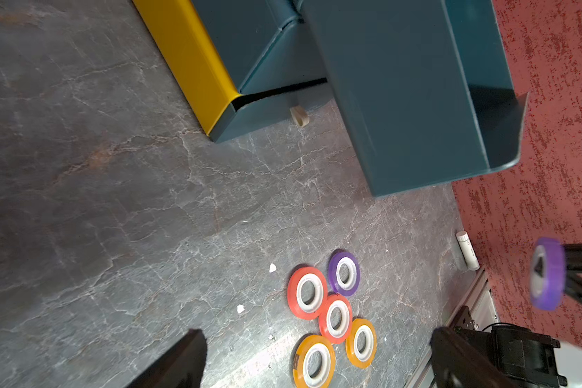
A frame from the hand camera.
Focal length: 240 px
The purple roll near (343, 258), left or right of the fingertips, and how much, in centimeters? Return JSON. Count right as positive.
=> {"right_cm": 3.3}
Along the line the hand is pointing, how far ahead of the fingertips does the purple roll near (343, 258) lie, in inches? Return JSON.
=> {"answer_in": 7.6}
